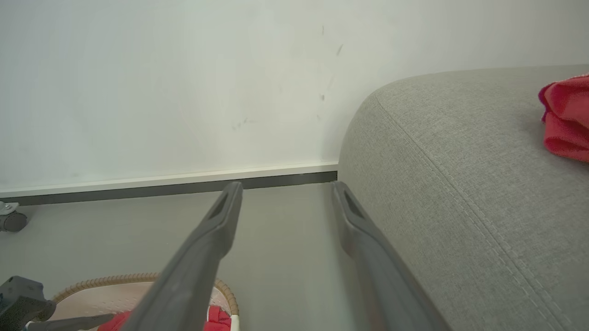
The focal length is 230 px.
(1) The point at (x=180, y=262) — depth (centimetres)?
Solution: 6.7 cm
(2) Which of the two, the point at (x=430, y=176) or the point at (x=467, y=48), is further from the camera?
Solution: the point at (x=467, y=48)
(3) the camera and the point at (x=470, y=21) more than 17 cm apart? (yes/no)
Solution: yes
(4) Guess how far the point at (x=320, y=231) is from the lens. (Unit: centimetres)
Solution: 52.8 cm
(5) How far into the scene is the point at (x=529, y=85), counting from the camera (centimetres)?
Solution: 24.0 cm
(6) Camera distance of the point at (x=379, y=46) (centimetres)?
Solution: 41.9 cm
(7) dist the point at (x=467, y=48) to the point at (x=470, y=21) (centimetres)?
Solution: 4.9 cm
(8) If you measured straight from the point at (x=430, y=176) to the point at (x=529, y=85) with a ruler, what would you get (centimetres)?
Solution: 18.8 cm
